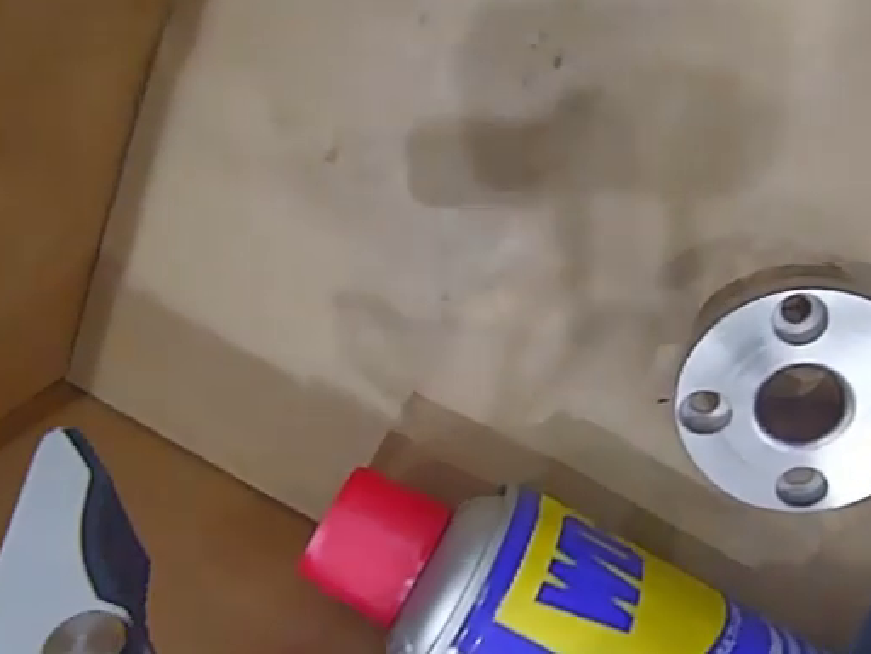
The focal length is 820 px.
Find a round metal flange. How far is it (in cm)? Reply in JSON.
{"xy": [808, 402], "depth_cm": 20.3}
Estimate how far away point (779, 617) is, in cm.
24.4
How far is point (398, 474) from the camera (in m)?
0.246
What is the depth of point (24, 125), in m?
0.175
